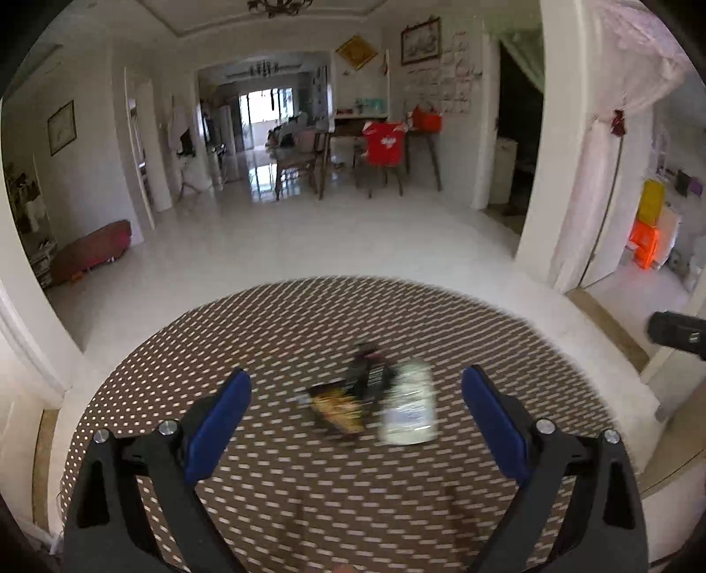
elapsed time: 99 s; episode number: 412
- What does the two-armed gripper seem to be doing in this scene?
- It seems to be approaching or handling a few small items on a round patterned surface.
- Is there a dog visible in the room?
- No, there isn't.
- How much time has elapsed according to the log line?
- The elapsed time is 99 s.
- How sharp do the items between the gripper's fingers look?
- They look blurry, as if smeared by motion.
- how far is it the red-covered chair at column 384, row 146 to pixel column 167, row 153
- Approx. 338 centimetres.
